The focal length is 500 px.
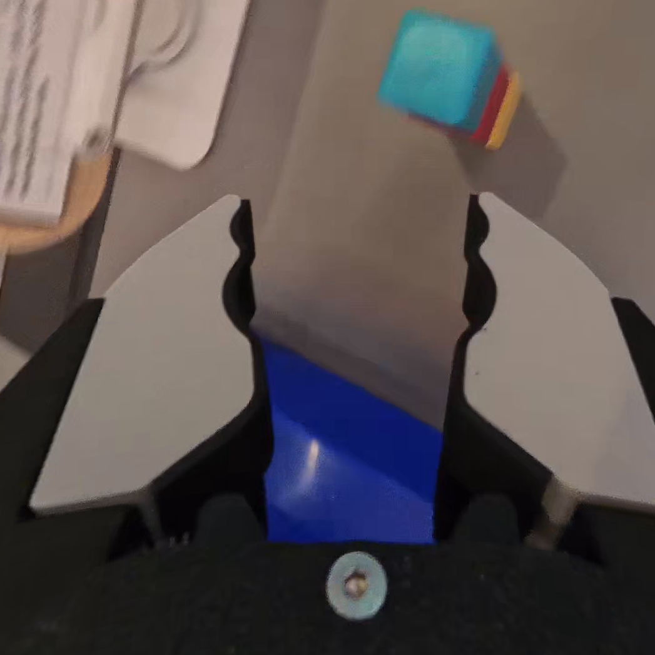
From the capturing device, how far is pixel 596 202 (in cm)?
28.8

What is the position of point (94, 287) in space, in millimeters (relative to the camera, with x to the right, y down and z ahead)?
(-215, -47, 495)

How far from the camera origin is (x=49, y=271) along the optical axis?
0.517 m

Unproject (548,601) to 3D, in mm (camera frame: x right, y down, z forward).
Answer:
(22, 25, 52)

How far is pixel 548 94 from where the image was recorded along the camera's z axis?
28.2 centimetres

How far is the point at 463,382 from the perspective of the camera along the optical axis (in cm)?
7.6

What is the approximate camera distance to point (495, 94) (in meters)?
0.230

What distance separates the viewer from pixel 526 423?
0.071 metres

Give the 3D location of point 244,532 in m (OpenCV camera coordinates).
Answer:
(-0.009, 0.021, 0.063)

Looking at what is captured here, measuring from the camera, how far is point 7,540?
0.065 meters

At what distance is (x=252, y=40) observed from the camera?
0.360m

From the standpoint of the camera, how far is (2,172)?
0.276 m
